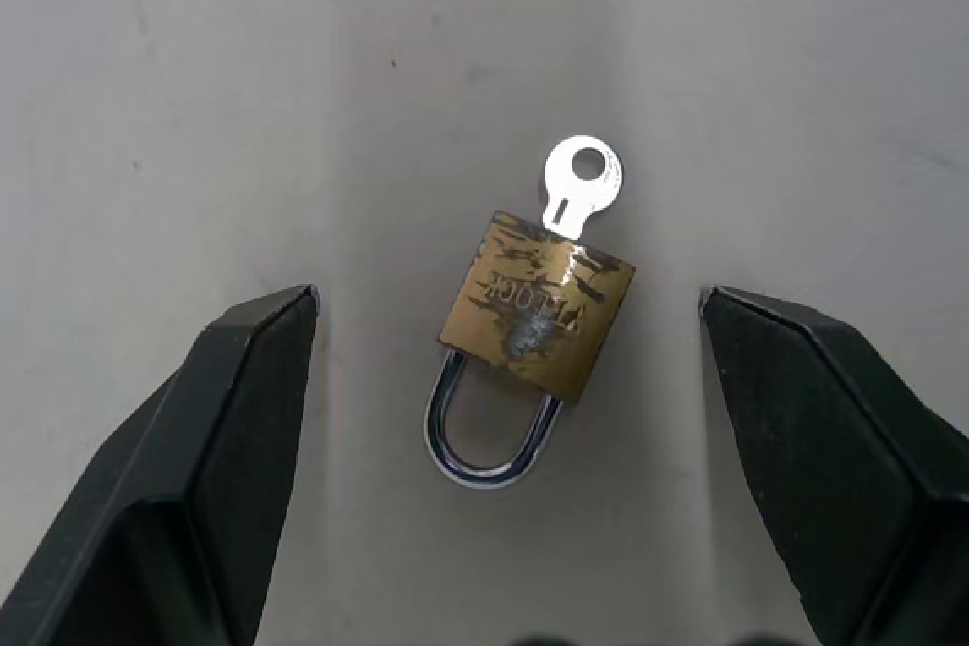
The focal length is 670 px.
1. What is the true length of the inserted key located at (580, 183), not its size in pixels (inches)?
0.6
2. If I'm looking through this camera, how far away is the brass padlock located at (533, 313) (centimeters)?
9.6
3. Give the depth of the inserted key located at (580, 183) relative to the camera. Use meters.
0.102
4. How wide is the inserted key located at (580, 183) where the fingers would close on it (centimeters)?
1.1
